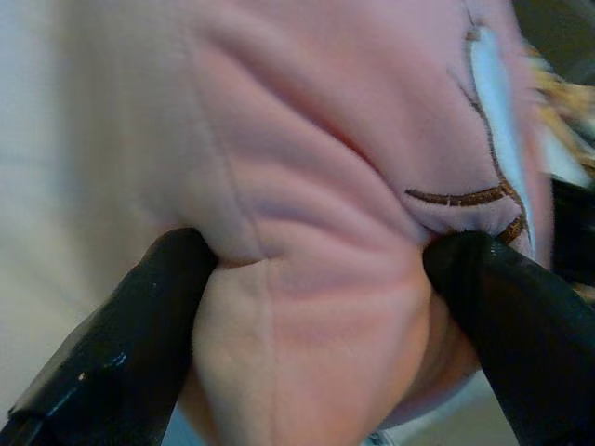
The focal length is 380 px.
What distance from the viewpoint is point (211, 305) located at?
0.073 m

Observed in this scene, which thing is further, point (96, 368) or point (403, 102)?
point (403, 102)

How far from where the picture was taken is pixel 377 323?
2.93 inches

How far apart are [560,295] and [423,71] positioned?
0.165 ft

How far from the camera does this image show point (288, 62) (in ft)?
0.233

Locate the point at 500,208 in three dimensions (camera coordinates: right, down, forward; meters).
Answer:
(0.047, -0.004, 0.089)

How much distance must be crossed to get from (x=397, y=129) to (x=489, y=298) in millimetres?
40

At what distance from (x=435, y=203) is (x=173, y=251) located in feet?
0.187

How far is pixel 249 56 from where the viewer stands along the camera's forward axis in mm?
69

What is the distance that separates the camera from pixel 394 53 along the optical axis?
0.248ft

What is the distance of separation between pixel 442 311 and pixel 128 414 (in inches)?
2.69

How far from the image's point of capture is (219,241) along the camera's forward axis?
0.076 m

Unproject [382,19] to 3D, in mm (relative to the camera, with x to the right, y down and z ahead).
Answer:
(17, -41, 76)

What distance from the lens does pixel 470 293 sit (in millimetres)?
83

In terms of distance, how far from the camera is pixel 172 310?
68mm

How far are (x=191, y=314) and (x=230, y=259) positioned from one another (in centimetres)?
1.3

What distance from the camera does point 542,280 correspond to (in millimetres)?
73

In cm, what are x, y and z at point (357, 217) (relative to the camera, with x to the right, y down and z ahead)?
(1.2, -0.1, 7.8)

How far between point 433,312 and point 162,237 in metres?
0.064

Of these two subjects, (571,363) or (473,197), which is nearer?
(571,363)
